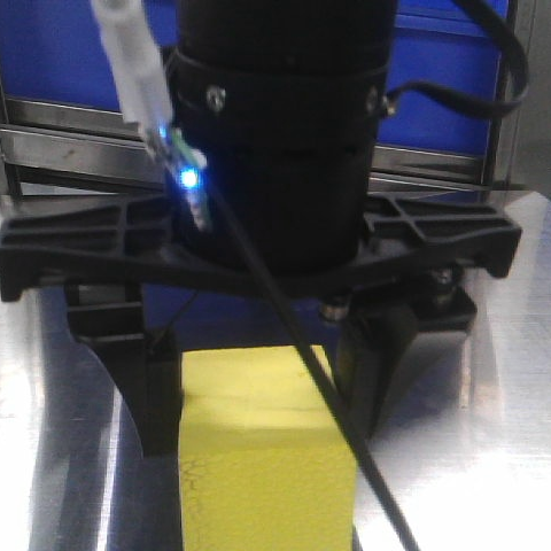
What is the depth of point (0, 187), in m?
0.671
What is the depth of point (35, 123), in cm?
68.2
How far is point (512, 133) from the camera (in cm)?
63.1
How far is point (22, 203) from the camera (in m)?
0.707
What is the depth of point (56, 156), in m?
0.656
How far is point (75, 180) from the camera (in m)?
0.739
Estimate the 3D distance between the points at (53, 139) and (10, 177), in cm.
8.4
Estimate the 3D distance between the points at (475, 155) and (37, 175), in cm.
56.6
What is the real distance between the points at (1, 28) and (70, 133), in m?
0.153
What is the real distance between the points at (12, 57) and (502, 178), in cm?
60.7
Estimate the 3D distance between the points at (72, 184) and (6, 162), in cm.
9.7
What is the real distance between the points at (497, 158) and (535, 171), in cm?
4.3
